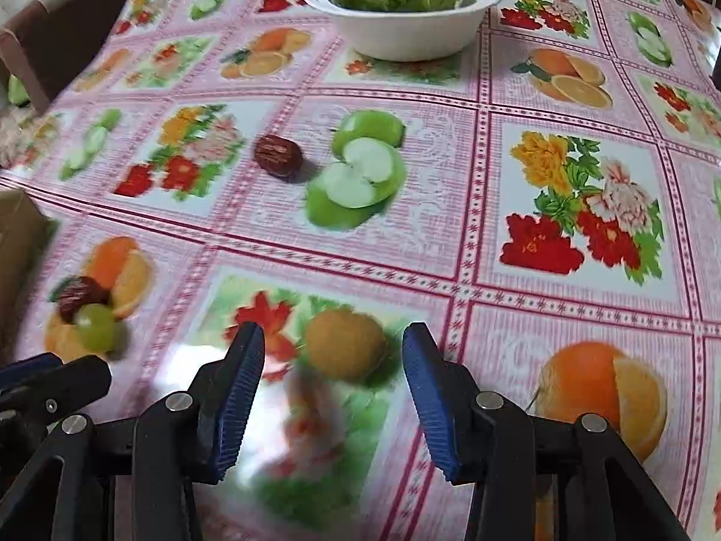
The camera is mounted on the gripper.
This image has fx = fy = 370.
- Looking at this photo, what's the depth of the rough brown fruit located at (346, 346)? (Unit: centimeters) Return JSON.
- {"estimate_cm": 12.0}
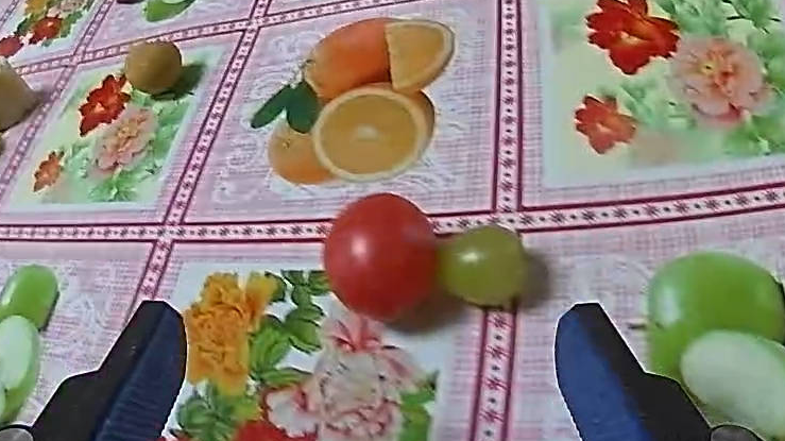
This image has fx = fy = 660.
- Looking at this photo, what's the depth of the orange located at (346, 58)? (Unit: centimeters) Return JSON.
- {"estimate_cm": 27.1}
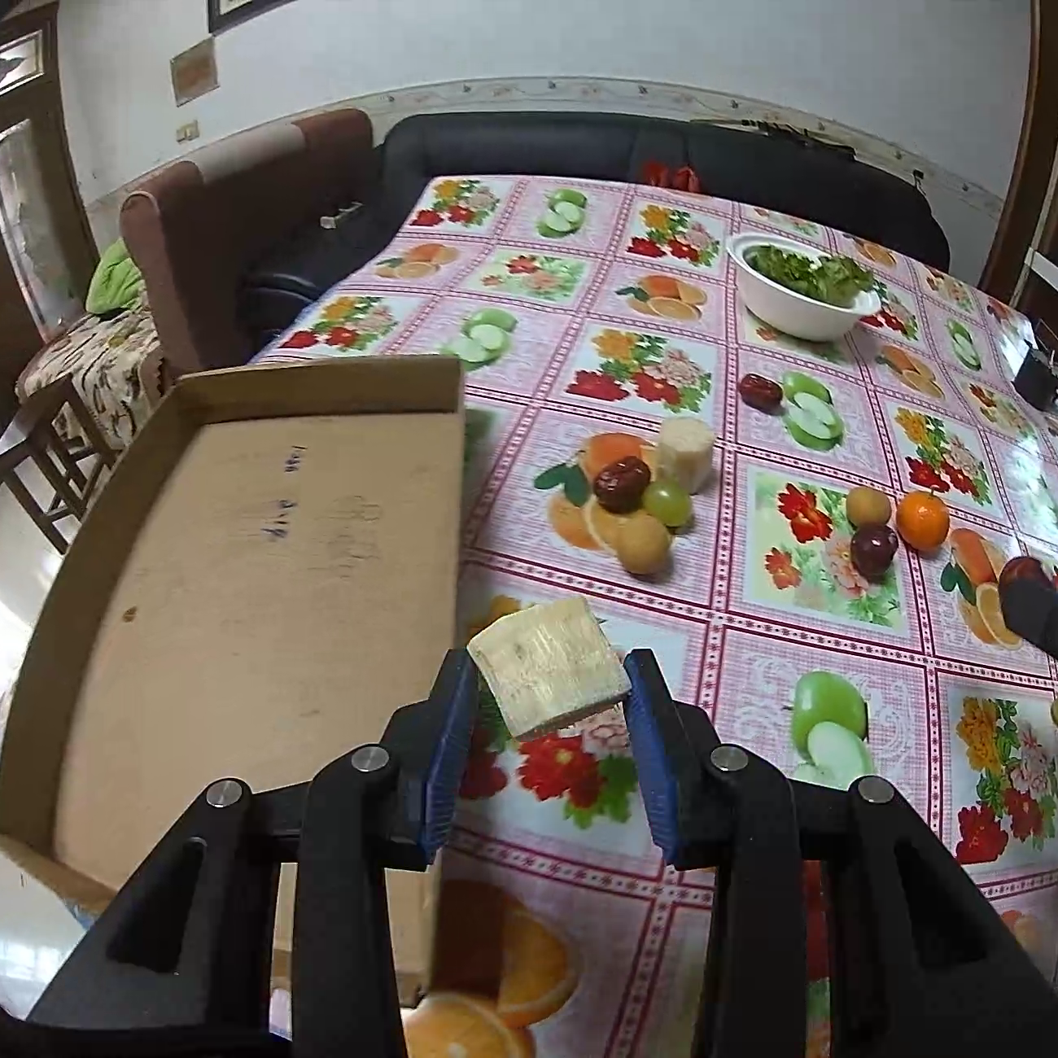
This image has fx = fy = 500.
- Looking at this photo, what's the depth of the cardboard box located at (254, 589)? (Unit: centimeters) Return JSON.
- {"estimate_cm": 20.7}
